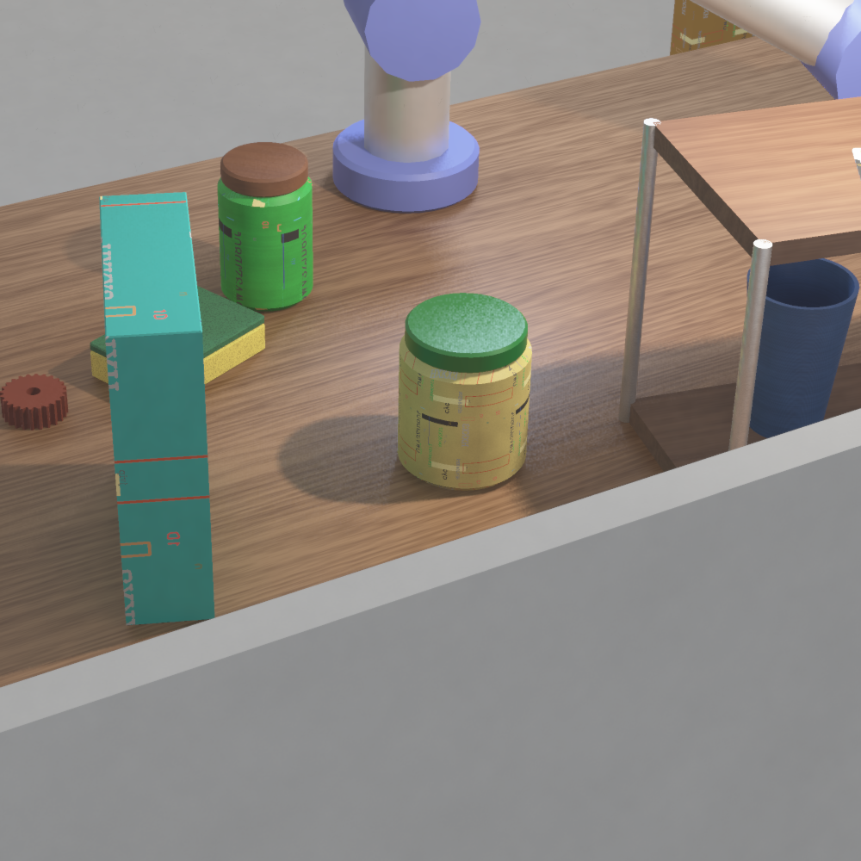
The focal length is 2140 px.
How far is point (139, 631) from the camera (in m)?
1.286
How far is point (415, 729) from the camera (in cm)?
75.5
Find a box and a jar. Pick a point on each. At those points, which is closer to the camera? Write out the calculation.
Box: at (157, 407), depth ≈ 120.7 cm
Jar: at (464, 391), depth ≈ 136.4 cm
Compare the depths: 120.7 < 136.4
Closer to the camera: box
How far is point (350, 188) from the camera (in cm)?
173.9
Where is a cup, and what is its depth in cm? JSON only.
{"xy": [801, 343], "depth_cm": 139.0}
